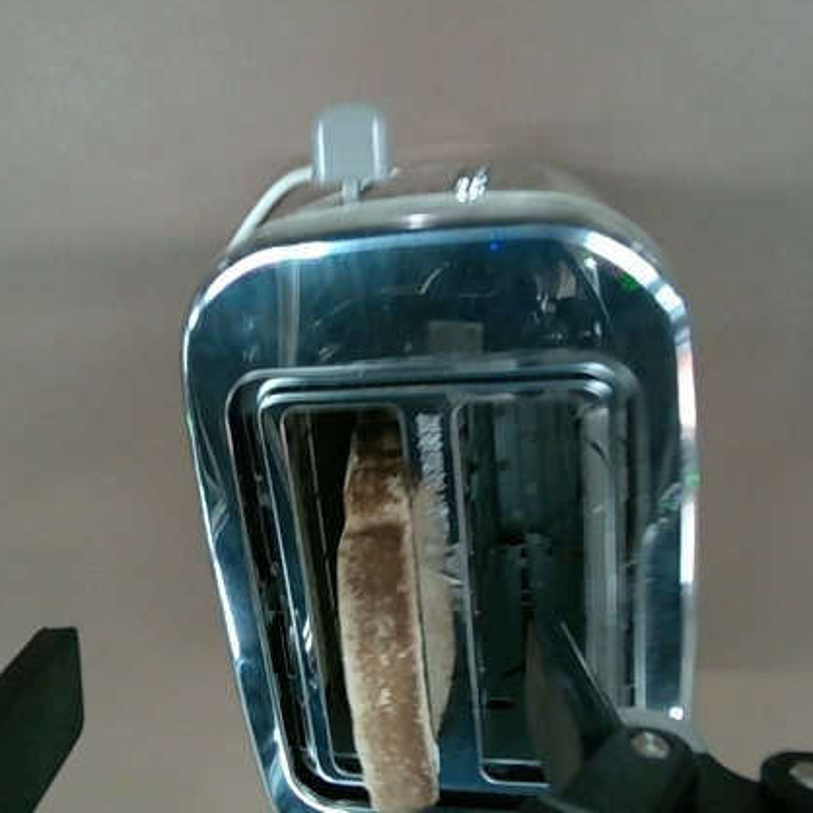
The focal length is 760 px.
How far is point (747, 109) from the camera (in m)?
0.344
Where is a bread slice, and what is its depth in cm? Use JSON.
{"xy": [395, 603], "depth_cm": 20.1}
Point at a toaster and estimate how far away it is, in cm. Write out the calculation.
Position in the image: (438, 354)
Opposite edges: (195, 467), (694, 446)
Span in the image = sqrt((694 - 195)^2 + (467 - 446)^2) = 499 px
Real span ≈ 15.0 cm
Depth = focal length * real span / span in the image = 760 * 15.0 / 499 = 22.8 cm
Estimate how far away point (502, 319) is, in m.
0.205
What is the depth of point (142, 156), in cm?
40.1
